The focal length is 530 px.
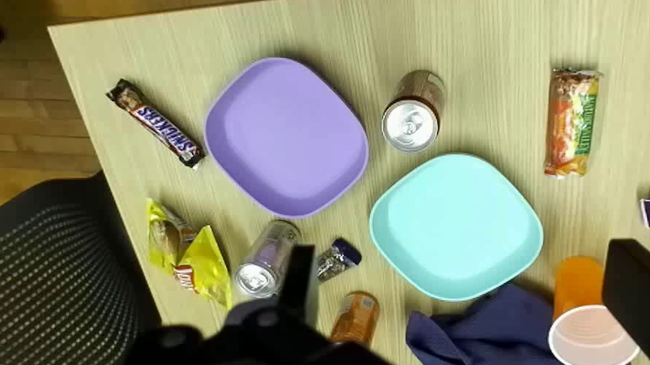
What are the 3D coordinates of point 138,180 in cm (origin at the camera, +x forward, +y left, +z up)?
(76.6, 25.9, 0.2)

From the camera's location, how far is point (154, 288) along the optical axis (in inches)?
33.69

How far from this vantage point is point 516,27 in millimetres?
545

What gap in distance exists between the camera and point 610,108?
1.819 feet

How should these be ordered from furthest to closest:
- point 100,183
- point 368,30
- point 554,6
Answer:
point 100,183, point 368,30, point 554,6

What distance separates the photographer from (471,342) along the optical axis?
0.688 m

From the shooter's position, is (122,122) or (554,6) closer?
(554,6)

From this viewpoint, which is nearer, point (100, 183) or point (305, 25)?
point (305, 25)

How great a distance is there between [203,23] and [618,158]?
494mm

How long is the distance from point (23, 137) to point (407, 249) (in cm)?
149.7

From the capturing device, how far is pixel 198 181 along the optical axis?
74.1 centimetres

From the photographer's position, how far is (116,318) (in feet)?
3.528

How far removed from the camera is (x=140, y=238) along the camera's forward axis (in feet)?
2.676

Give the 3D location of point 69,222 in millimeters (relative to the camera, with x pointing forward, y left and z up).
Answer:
(989, 456, -73)

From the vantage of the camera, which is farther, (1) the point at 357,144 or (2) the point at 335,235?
(2) the point at 335,235

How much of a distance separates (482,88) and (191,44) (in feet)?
1.123

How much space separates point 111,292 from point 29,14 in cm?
91.3

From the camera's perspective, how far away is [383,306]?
0.754 meters

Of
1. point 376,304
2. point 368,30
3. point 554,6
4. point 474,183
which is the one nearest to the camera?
point 554,6

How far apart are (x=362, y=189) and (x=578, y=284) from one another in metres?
0.279

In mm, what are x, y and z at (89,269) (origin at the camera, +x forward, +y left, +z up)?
(1025, 437, -164)

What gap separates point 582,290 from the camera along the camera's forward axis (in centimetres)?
57.6

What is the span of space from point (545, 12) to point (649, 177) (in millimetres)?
220
